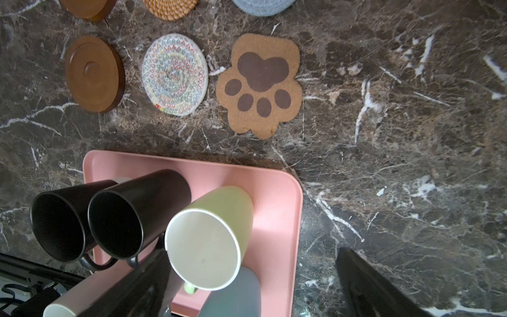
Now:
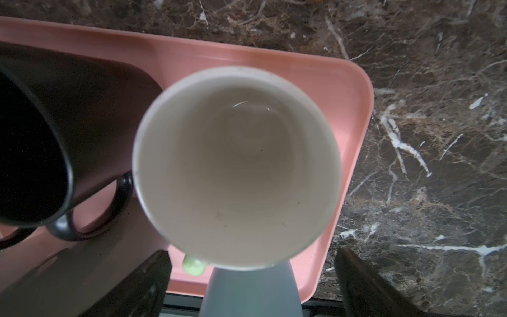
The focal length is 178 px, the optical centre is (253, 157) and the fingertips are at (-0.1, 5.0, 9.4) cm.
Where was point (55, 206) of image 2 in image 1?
[134, 251]
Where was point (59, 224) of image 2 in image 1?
[132, 258]
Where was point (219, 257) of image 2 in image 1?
[203, 282]
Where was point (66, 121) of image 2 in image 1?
[144, 210]
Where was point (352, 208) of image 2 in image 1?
[310, 262]
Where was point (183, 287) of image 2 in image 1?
[185, 311]
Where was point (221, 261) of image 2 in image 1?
[205, 285]
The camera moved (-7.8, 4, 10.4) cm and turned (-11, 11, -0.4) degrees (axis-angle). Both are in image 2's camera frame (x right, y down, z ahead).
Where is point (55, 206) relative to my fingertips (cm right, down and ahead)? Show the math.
In image 1: (134, 251)
Lens distortion: small
With the camera's turn undone = (134, 251) rotated by (11, -11, 0.4) degrees = (90, 221)
Disparity in x = 90 − 55 = 35 px
Pixels from centre = 90 − 253 = -163 px
Depth = (focal length × move right − pixels from centre × move ahead) ÷ disparity = (178 × (-7.8) − (-163) × 10.4) ÷ 35 = (-1388.4 − (-1695.2)) ÷ 35 = 306.8 ÷ 35 = 8.8 cm
Right of the camera = (x − centre x) × depth ÷ focal length = (55 − 253) × 8.8 ÷ 178 = -9.8 cm
Down from the camera = (y − centre y) × depth ÷ focal length = (206 − 157) × 8.8 ÷ 178 = 2.4 cm
From the fingertips = (right, down, depth) − fingertips = (-9.8, 2.4, 8.8) − (-0.1, 5.0, 9.4) = (-9.7, -2.6, -0.6) cm
Between the fingers? no
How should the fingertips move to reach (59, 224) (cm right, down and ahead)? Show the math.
In image 1: (132, 258)
Lens distortion: small
With the camera's turn undone = (132, 258) rotated by (11, -11, 0.4) degrees = (88, 228)
Disparity in x = 88 − 59 = 29 px
Pixels from centre = 88 − 253 = -165 px
Depth = (focal length × move right − pixels from centre × move ahead) ÷ disparity = (178 × (-7.8) − (-165) × 10.4) ÷ 29 = (-1388.4 − (-1716)) ÷ 29 = 327.6 ÷ 29 = 11.3 cm
Right of the camera ≈ -12.4 cm
Down from the camera ≈ 4.0 cm
From the fingertips = (right, down, depth) − fingertips = (-12.4, 4.0, 11.3) − (-0.1, 5.0, 9.4) = (-12.3, -1.0, 1.9) cm
Between the fingers? no
